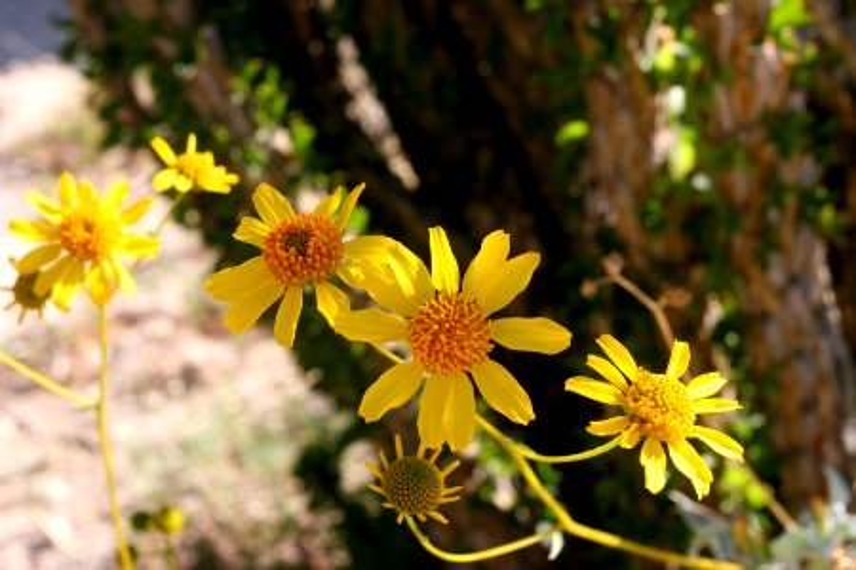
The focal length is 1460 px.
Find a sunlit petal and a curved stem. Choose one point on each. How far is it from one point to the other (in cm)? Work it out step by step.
Sunlit petal: at (503, 392), depth ≈ 21.9 cm
Curved stem: at (480, 553), depth ≈ 22.8 cm
Difference across the image ≈ 2.6 cm
Depth difference = 22.8 − 21.9 = 0.9 cm
Total distance = √(difference across the image² + depth difference²) = √(2.6² + 0.9²) = 2.8 cm
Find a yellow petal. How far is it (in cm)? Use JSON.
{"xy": [531, 335], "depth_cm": 21.8}
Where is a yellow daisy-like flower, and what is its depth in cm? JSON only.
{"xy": [451, 337], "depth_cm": 21.9}
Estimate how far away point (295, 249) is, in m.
0.226
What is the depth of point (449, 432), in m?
0.210
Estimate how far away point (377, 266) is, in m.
0.220
